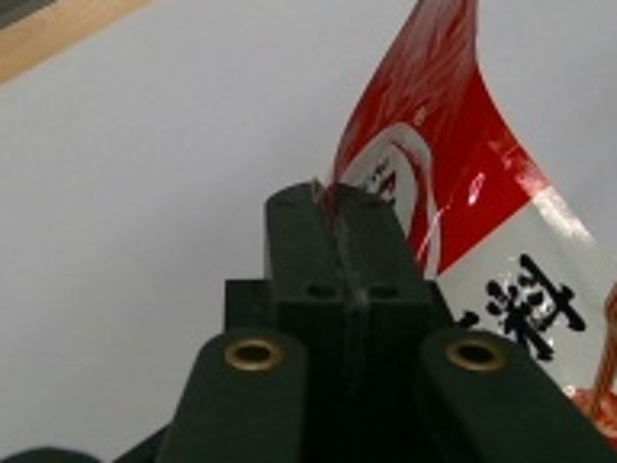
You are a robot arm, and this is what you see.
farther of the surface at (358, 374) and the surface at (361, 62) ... The surface at (361, 62)
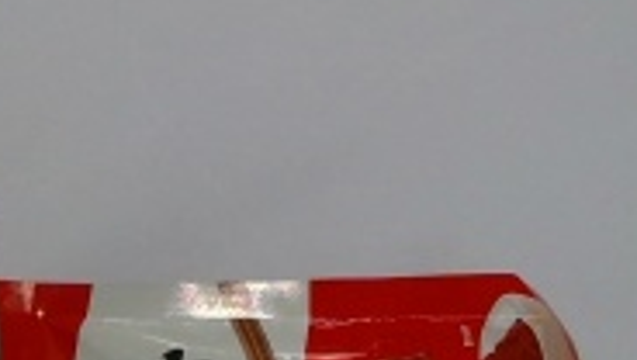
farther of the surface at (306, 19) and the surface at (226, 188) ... The surface at (306, 19)
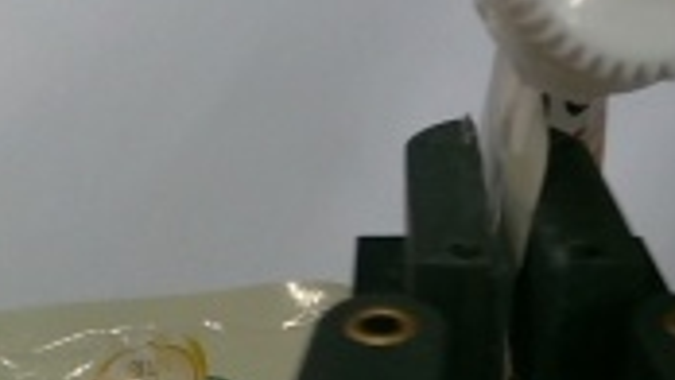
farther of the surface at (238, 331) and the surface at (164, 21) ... The surface at (164, 21)
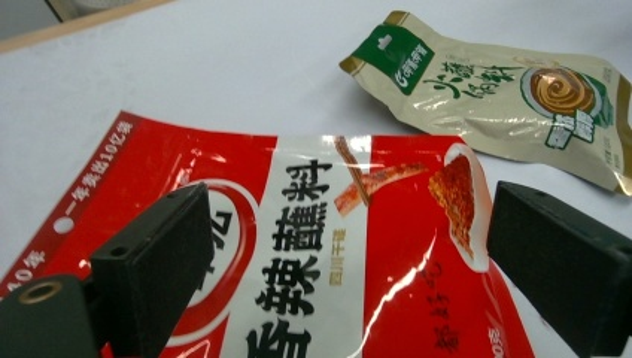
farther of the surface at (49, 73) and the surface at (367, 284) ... The surface at (49, 73)
